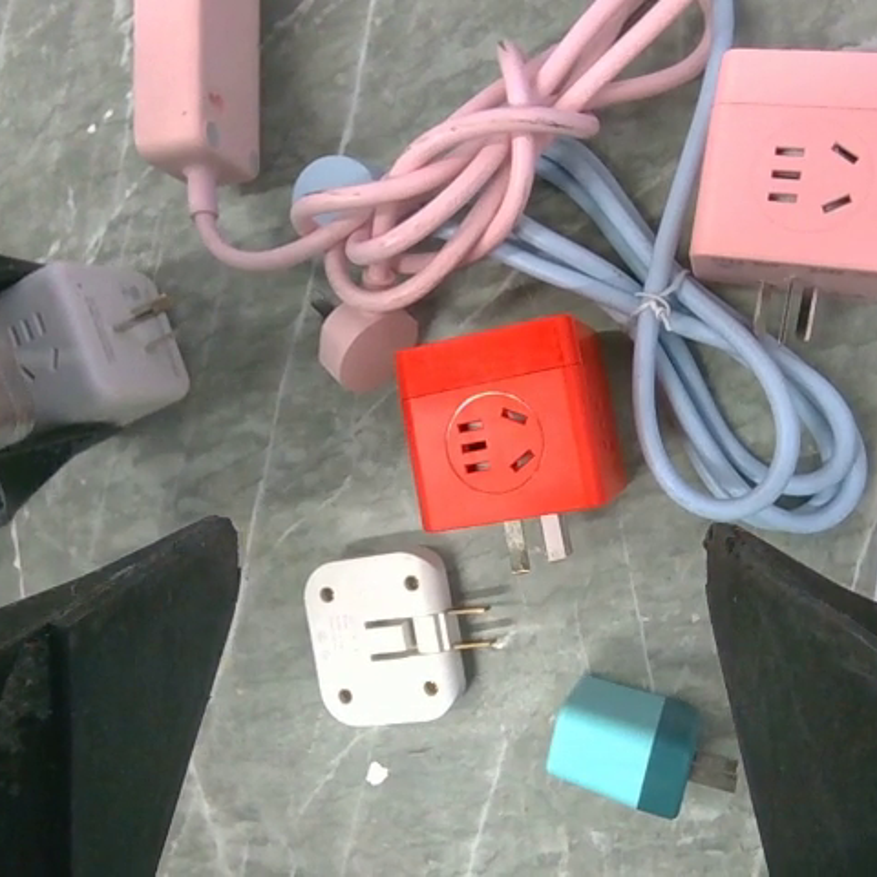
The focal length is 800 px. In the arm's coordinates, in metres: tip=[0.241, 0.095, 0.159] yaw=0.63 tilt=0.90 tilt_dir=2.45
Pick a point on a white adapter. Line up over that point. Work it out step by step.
White adapter: at (390, 640)
Going straight down, the gripper lands at: (573, 494)
Error right in the picture ≈ -0.081 m
Error up in the picture ≈ -0.061 m
Picture right, in the arm's axes = (cos(yaw), sin(yaw)) = (cos(0.63), sin(0.63)) = (0.808, 0.589)
Picture up, in the arm's axes = (-sin(yaw), cos(yaw)) = (-0.589, 0.808)
Move = error right × picture right + error up × picture up = -0.081 × (0.808, 0.589) + (-0.061) × (-0.589, 0.808) = (-0.030, -0.097) m
Goal = tip + move = (0.241, 0.095) + (-0.030, -0.097) = (0.211, -0.002) m
Distance to move = √((-0.030)² + (-0.097)²) = 0.102 m
Lined up before moving (within 0.02 m)? 0.102 ≥ 0.02, so no
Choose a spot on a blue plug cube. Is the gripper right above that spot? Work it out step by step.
Blue plug cube: at (627, 731)
Going straight down, the gripper lands at: (573, 494)
Error right in the picture ≈ 0.013 m
Error up in the picture ≈ -0.077 m
Picture right, in the arm's axes = (cos(yaw), sin(yaw)) = (cos(0.63), sin(0.63)) = (0.808, 0.589)
Picture up, in the arm's axes = (-sin(yaw), cos(yaw)) = (-0.589, 0.808)
Move = error right × picture right + error up × picture up = 0.013 × (0.808, 0.589) + (-0.077) × (-0.589, 0.808) = (0.056, -0.055) m
Goal = tip + move = (0.241, 0.095) + (0.056, -0.055) = (0.297, 0.040) m
Distance to move = √(0.056² + (-0.055)²) = 0.078 m
Lined up (within 0.02 m)? 0.078 ≥ 0.02, so no
